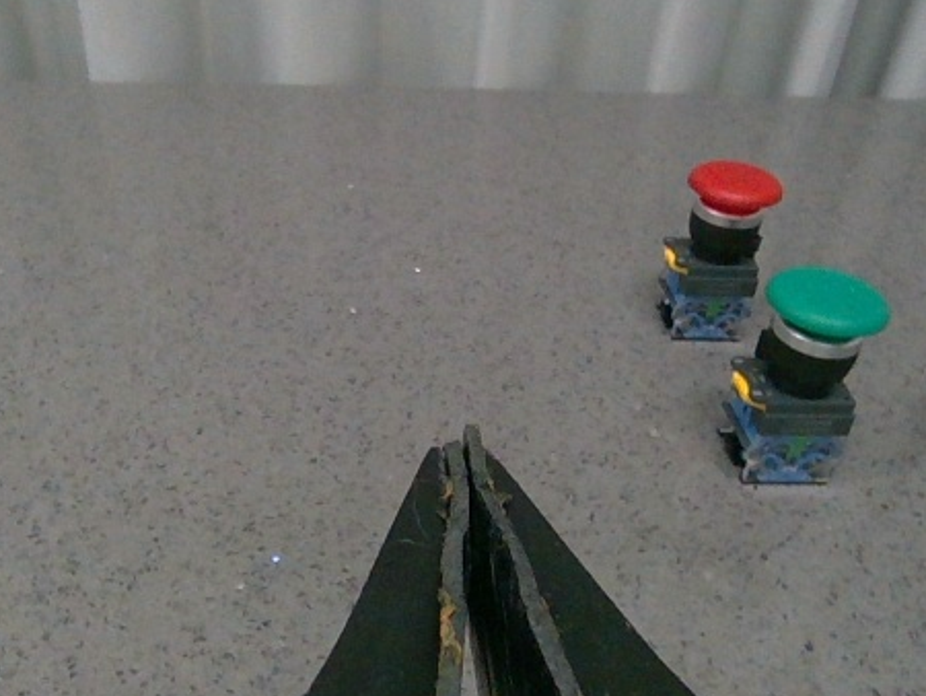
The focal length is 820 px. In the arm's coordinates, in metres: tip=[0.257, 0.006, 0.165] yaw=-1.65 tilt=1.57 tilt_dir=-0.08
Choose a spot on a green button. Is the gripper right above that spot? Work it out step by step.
Green button: at (834, 307)
Where the gripper would land: below the image
Gap right in the image ≈ 0.146 m
Gap up in the image ≈ 0.153 m
Image right, in the arm's axes = (cos(yaw), sin(yaw)) = (cos(-1.65), sin(-1.65)) = (-0.079, -0.997)
Image up, in the arm's axes = (-sin(yaw), cos(yaw)) = (0.997, -0.079)
Move = gap right × image right + gap up × image up = 0.146 × (-0.079, -0.997) + 0.153 × (0.997, -0.079) = (0.141, -0.158) m
New position = tip + move = (0.257, 0.006) + (0.141, -0.158) = (0.398, -0.152) m
Distance to move = √(0.141² + (-0.158)²) = 0.212 m
Lined up (within 0.02 m)? 0.212 ≥ 0.02, so no
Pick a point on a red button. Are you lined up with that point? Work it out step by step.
Red button: at (733, 186)
Where the gripper would land: below the image
Gap right in the image ≈ 0.144 m
Gap up in the image ≈ 0.240 m
Image right, in the arm's axes = (cos(yaw), sin(yaw)) = (cos(-1.65), sin(-1.65)) = (-0.079, -0.997)
Image up, in the arm's axes = (-sin(yaw), cos(yaw)) = (0.997, -0.079)
Move = gap right × image right + gap up × image up = 0.144 × (-0.079, -0.997) + 0.240 × (0.997, -0.079) = (0.228, -0.163) m
New position = tip + move = (0.257, 0.006) + (0.228, -0.163) = (0.485, -0.157) m
Distance to move = √(0.228² + (-0.163)²) = 0.280 m
Lined up (within 0.02 m)? 0.280 ≥ 0.02, so no
